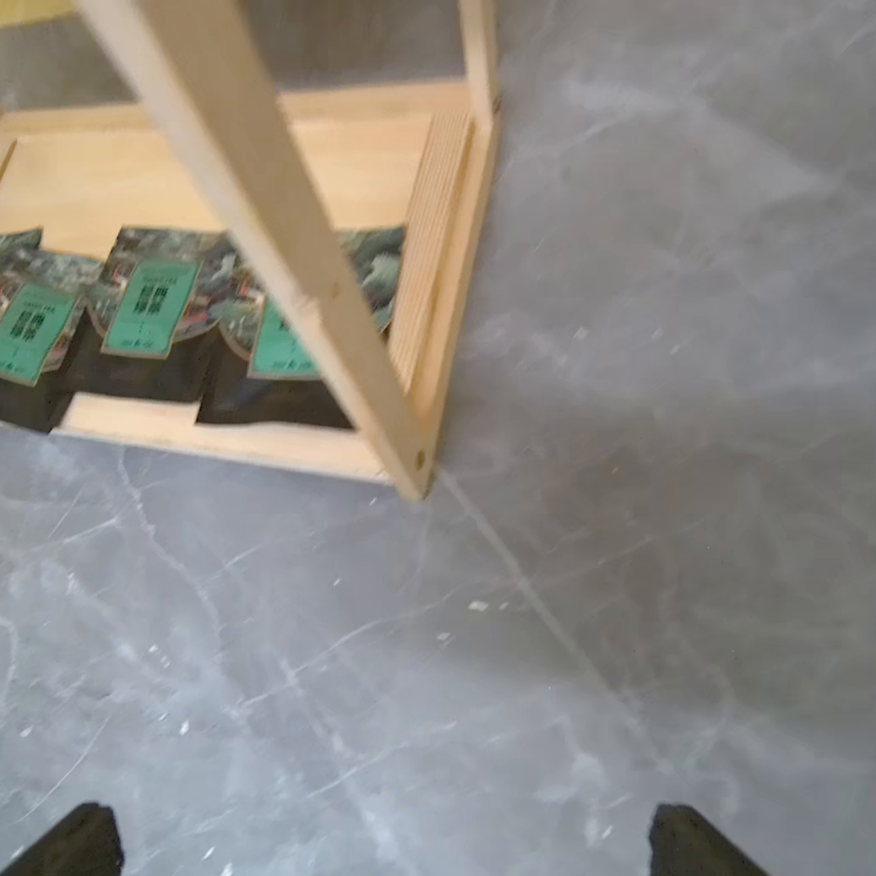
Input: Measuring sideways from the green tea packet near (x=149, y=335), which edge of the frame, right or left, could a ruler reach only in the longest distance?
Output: Right.
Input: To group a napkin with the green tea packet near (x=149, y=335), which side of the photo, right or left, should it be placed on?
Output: Left.
